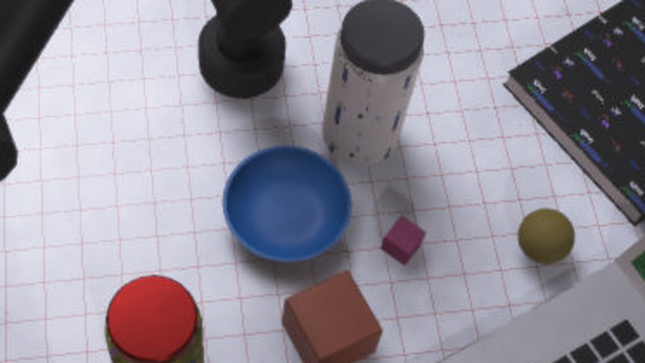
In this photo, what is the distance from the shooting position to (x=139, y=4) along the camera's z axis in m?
0.938

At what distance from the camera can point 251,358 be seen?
2.629 feet

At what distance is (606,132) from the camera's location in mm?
893

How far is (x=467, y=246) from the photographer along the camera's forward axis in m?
0.858
